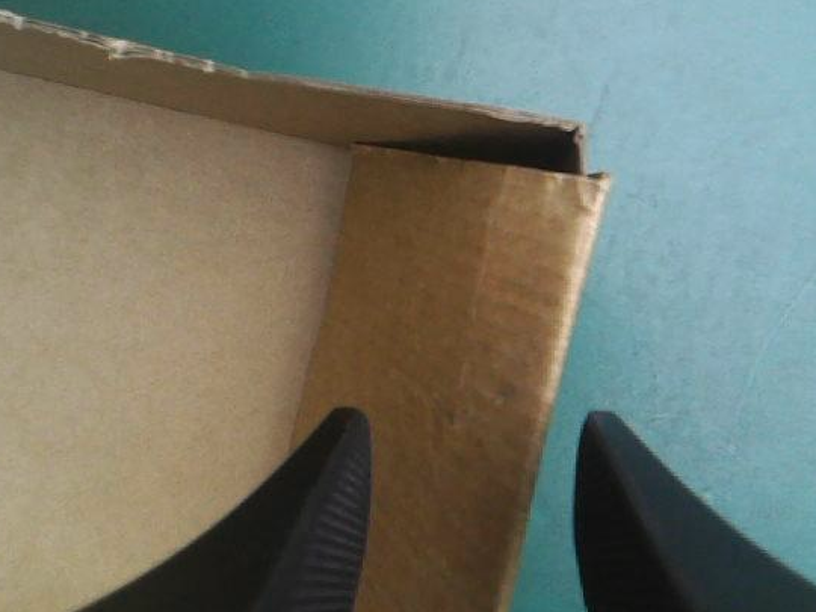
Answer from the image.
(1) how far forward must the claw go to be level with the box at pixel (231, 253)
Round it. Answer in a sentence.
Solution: The approach depth from the fingertips to the box is about 12 centimetres.
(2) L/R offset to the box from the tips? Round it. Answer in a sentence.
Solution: Measured left/right from the fingertips, the box sits 7 centimetres left.
